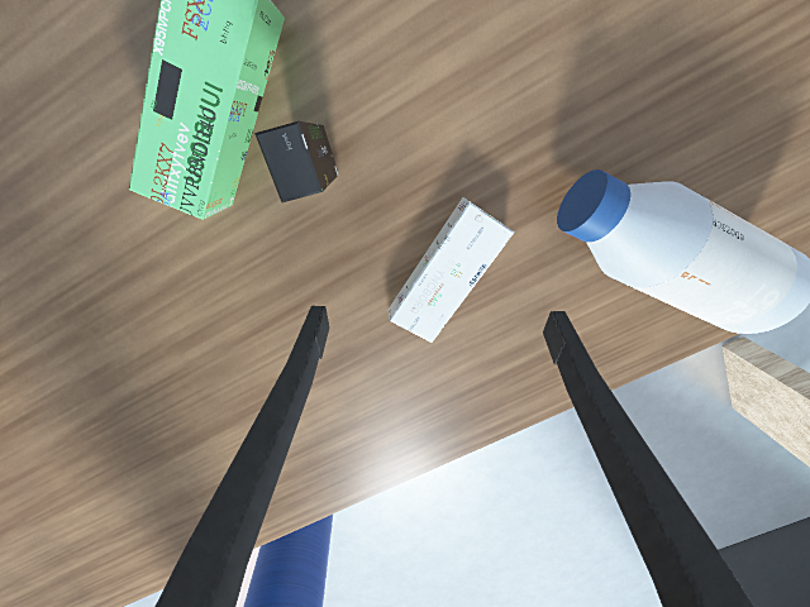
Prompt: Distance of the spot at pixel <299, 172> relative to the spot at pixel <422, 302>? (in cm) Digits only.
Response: 9.7

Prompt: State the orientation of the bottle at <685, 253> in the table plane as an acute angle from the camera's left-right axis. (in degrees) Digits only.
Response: 24

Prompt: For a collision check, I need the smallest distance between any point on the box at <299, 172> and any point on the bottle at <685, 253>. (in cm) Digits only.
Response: 10.8

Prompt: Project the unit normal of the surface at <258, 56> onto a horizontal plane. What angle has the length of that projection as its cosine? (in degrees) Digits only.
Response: 0

